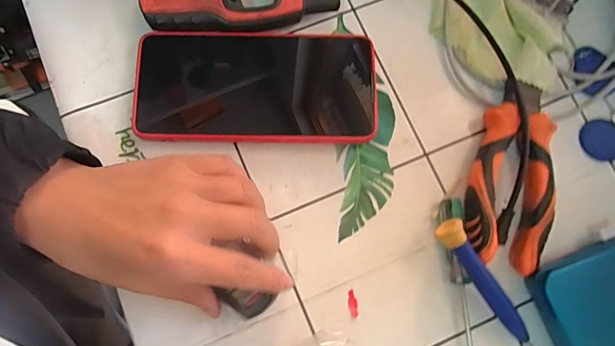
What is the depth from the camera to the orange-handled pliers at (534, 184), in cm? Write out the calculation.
Edges: (533, 87), (488, 264)
Real size across the view ≈ 11.9 cm
Size in pixels = sqrt((533 - 488)^2 + (264 - 87)^2) = 183 px
Focal length ≈ 380 px
Distance from the camera = focal length * real size / size in pixels = 380 * 11.9 / 183 = 24.7 cm
